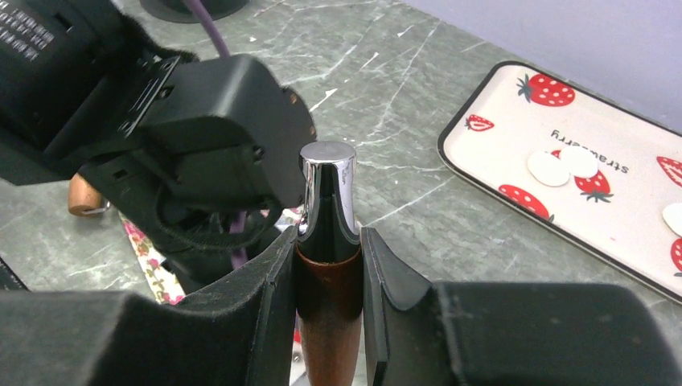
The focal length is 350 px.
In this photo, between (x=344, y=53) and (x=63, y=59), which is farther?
(x=344, y=53)

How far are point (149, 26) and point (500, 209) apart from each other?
0.617 meters

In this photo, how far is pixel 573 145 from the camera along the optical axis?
487mm

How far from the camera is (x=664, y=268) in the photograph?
395 millimetres

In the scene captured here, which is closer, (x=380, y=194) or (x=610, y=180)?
(x=380, y=194)

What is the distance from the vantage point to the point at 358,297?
12.3 cm

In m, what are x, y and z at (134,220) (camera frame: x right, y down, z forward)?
(-0.116, 0.016, 0.189)

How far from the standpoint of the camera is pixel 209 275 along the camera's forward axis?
0.223 metres

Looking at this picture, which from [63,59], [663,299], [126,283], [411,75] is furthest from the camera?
[411,75]

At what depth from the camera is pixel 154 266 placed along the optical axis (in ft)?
1.197

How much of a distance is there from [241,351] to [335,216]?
4.9 cm

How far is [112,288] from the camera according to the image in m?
0.351

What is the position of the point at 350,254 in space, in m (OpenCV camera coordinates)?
(0.001, 0.020, 0.112)

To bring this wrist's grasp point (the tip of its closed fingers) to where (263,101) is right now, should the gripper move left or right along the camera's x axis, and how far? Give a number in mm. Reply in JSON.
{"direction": "left", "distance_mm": 28}

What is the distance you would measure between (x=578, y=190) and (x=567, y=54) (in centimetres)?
25.2

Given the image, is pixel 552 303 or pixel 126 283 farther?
pixel 126 283

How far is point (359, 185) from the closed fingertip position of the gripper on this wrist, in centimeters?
28.8

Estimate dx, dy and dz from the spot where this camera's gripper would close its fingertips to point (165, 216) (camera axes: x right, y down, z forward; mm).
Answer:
(-89, -5, 32)

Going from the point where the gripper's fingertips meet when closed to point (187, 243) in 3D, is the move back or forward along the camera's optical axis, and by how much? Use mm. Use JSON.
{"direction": "forward", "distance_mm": 43}

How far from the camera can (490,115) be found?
0.510 metres

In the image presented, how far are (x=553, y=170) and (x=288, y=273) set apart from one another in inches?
18.07

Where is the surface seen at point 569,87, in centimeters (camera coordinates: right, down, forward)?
(34.7, -16.2, 53.9)

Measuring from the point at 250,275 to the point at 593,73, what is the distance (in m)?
0.658

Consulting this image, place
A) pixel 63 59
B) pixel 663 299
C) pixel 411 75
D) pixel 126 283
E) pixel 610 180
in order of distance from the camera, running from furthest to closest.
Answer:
1. pixel 411 75
2. pixel 610 180
3. pixel 663 299
4. pixel 126 283
5. pixel 63 59

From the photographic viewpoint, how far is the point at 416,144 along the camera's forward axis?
47.6 centimetres

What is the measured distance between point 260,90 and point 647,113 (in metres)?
0.652

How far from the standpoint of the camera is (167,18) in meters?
0.589
